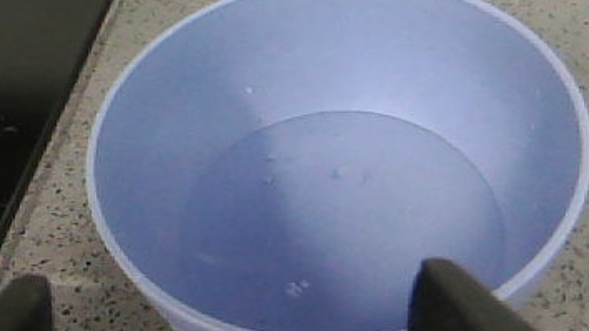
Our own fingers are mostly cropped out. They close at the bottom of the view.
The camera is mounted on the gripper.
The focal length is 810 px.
Looking at this frame, how far are the fingertips from the bowl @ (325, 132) (cm)?
About 20.7 cm straight-line.
